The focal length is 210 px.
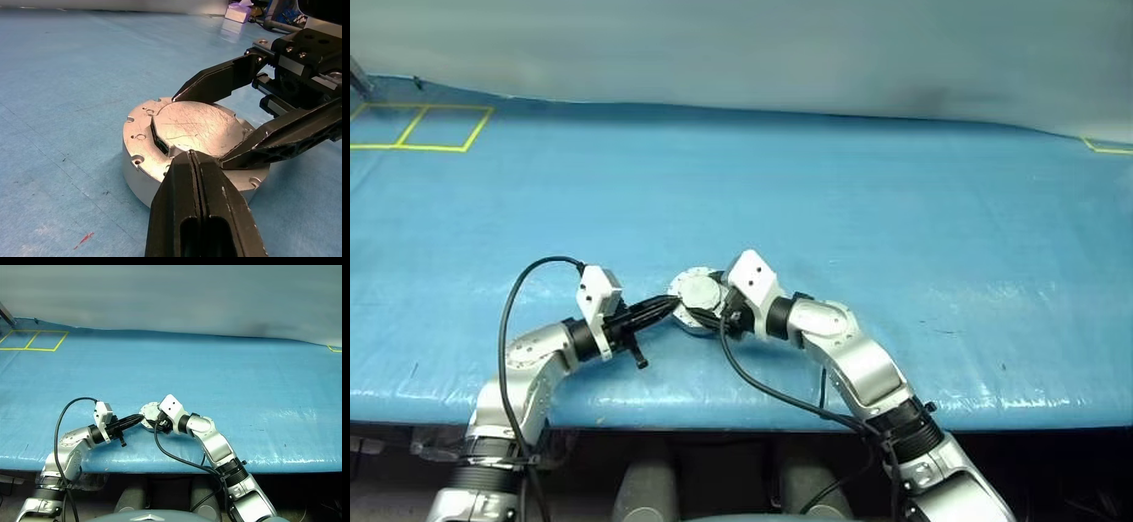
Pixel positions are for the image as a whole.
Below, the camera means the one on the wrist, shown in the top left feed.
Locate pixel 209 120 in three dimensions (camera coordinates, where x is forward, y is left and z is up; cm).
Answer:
(13.0, -2.4, 0.6)

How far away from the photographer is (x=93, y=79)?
243mm

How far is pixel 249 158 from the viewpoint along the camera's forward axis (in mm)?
105

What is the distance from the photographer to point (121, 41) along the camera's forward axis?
0.37 meters

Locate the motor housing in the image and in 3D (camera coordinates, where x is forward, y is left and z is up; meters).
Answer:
(133, 172), at (0.107, 0.019, -0.021)

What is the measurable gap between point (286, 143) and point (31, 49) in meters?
0.32

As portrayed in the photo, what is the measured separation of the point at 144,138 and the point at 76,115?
0.317 feet

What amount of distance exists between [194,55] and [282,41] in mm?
273

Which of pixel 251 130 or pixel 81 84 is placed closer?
pixel 251 130

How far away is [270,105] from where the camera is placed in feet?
0.51

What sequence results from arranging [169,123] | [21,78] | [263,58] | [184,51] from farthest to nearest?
[184,51] > [21,78] > [263,58] > [169,123]

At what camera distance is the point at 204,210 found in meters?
0.06

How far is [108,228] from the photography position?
0.11 meters

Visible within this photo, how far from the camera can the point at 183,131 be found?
0.12 m

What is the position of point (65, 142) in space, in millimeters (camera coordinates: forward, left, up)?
(155, 77, -8)

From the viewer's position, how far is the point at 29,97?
0.19 m

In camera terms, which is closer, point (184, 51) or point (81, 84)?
point (81, 84)

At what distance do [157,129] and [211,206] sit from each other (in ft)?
0.19
